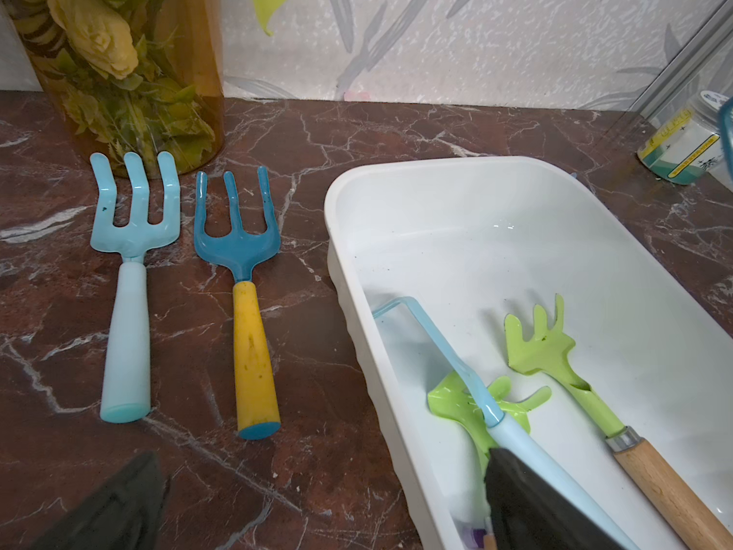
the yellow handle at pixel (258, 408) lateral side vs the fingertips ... left
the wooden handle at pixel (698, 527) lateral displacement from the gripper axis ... right 231 millimeters
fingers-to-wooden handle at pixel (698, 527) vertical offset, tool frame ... down 129 millimeters
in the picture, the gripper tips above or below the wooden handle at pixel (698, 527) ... above
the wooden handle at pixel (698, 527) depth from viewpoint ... 200 millimeters
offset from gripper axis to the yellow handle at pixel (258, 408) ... left 38 millimeters and down 62 millimeters
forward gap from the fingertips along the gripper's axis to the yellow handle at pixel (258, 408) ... 79 millimeters
